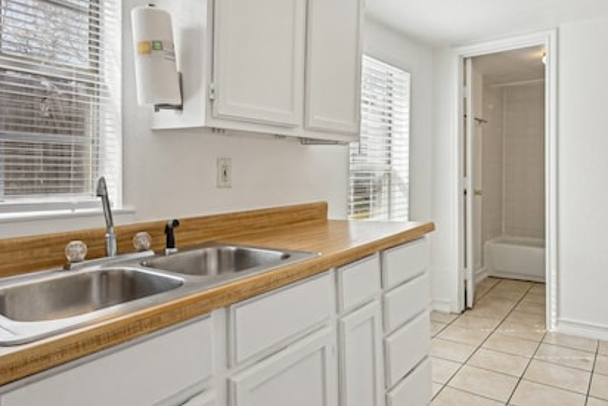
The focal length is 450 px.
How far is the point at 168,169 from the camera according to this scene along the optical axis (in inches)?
70.0

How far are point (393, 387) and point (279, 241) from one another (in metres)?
0.75

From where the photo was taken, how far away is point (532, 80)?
487cm

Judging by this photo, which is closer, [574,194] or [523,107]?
[574,194]

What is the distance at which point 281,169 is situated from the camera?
230 centimetres

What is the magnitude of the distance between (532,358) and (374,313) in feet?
5.51

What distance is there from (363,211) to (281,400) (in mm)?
1944

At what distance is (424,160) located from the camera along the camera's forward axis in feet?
11.9

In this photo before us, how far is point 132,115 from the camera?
1.66 metres

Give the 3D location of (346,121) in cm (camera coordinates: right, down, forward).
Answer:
(22, -42, 228)

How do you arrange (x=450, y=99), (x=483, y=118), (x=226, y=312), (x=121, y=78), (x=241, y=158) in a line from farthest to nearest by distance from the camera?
1. (x=483, y=118)
2. (x=450, y=99)
3. (x=241, y=158)
4. (x=121, y=78)
5. (x=226, y=312)

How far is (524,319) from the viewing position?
355 cm

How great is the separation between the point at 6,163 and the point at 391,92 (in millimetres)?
2576

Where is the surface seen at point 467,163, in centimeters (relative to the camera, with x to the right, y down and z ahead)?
(135, -33, 367)

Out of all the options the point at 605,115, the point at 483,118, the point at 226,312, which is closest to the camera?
the point at 226,312

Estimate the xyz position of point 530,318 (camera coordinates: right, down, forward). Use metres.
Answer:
(1.79, 0.90, 3.58)

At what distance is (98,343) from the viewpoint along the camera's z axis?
0.86m

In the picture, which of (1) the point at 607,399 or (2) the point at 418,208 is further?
(2) the point at 418,208

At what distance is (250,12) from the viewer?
1.67 metres

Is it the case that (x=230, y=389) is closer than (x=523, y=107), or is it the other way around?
(x=230, y=389)

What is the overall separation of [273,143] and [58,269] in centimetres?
116

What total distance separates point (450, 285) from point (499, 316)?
0.44m

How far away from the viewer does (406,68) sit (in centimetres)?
337
